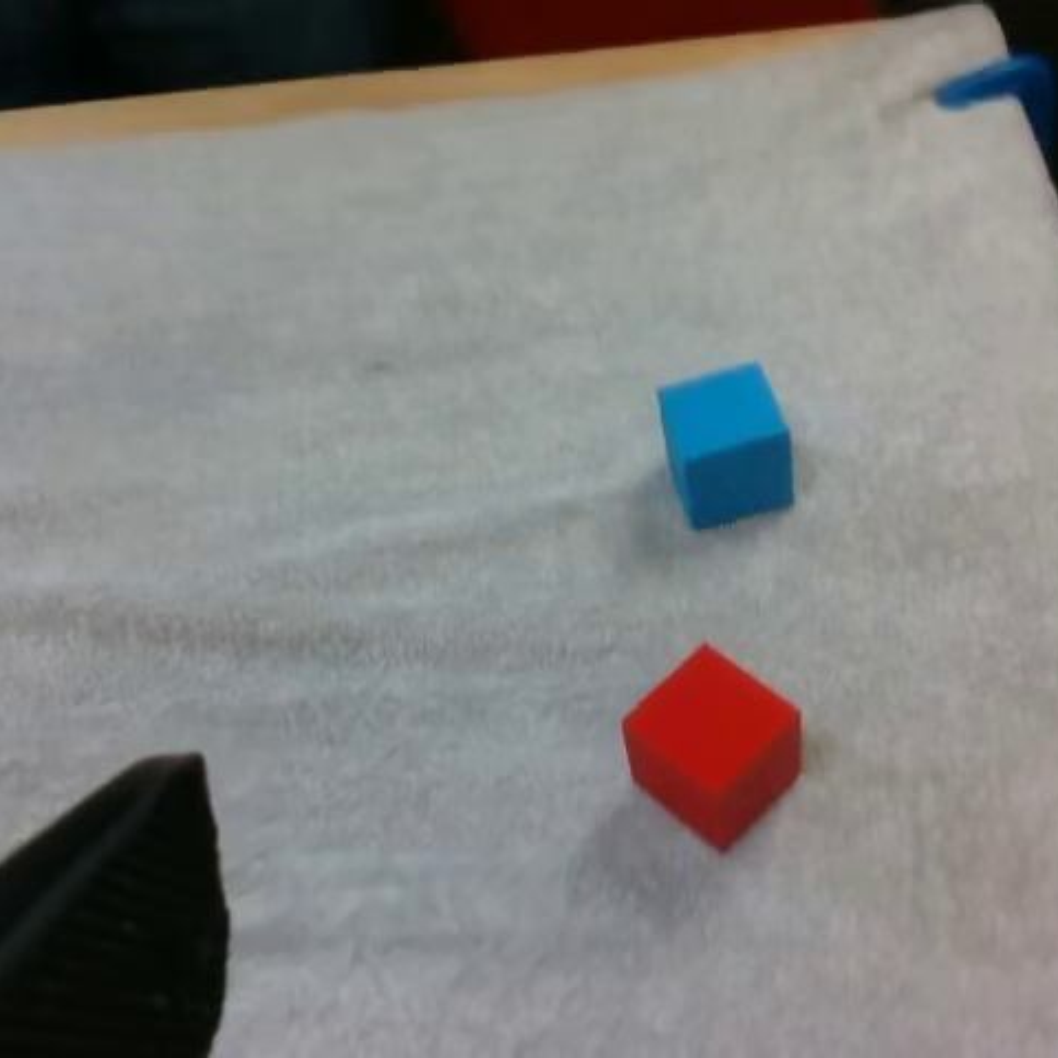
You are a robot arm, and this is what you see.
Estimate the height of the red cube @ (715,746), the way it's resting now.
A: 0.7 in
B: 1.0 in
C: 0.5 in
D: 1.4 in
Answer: D
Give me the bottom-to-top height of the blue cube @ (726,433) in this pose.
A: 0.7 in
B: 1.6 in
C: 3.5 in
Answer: B
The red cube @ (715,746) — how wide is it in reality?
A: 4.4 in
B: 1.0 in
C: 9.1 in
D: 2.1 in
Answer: D
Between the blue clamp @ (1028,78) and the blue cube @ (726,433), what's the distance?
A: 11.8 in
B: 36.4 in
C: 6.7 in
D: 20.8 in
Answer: A
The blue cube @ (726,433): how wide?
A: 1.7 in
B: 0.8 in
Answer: A
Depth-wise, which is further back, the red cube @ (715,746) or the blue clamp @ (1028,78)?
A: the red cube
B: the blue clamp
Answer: B
